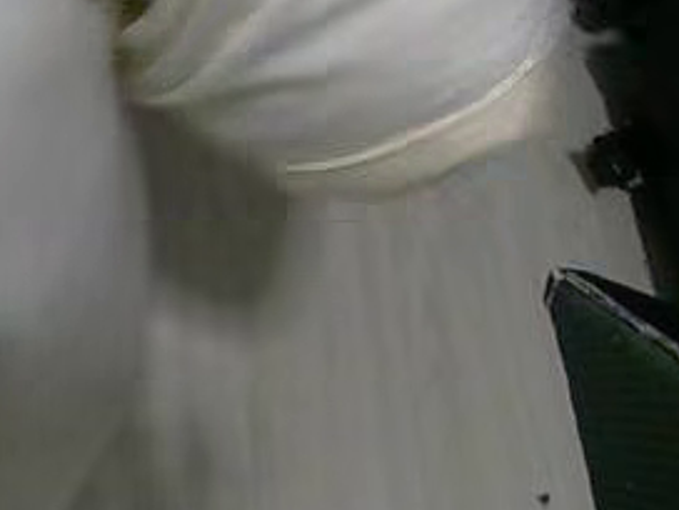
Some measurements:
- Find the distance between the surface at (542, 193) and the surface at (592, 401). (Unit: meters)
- Roughly 0.741 m in a straight line.
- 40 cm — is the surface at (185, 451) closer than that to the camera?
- no
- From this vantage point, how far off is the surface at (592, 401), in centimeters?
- It's 11.3 cm away.
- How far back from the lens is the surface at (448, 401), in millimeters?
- Depth: 736 mm.
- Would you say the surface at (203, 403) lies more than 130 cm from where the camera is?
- no
